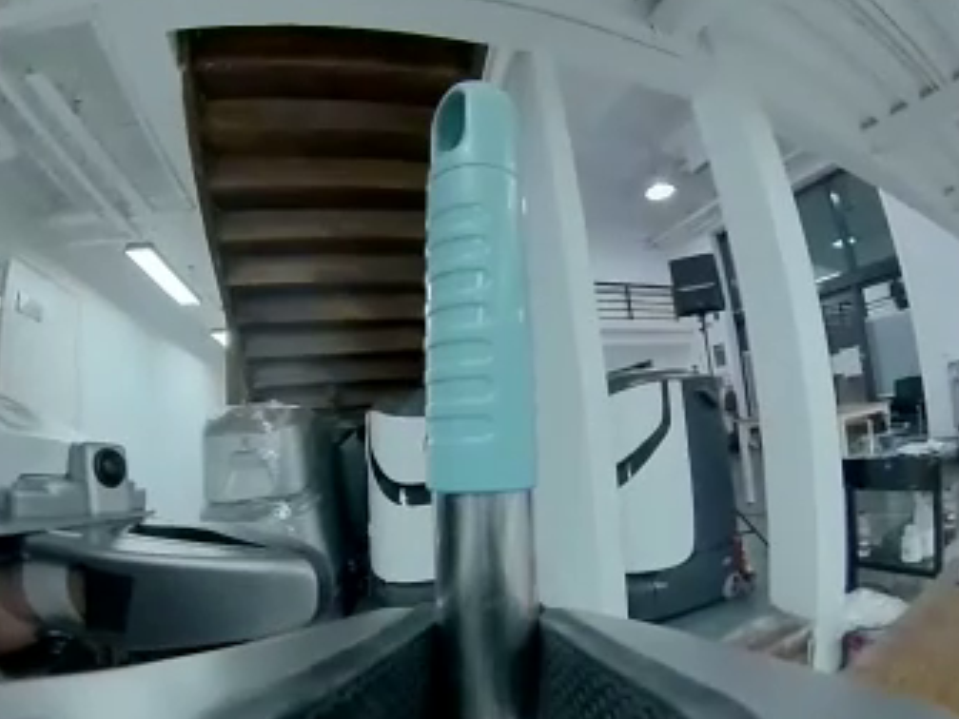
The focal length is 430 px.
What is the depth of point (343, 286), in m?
2.36
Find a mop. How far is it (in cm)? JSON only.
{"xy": [469, 338], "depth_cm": 9.1}
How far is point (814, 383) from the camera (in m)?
1.39
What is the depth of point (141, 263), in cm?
240.4
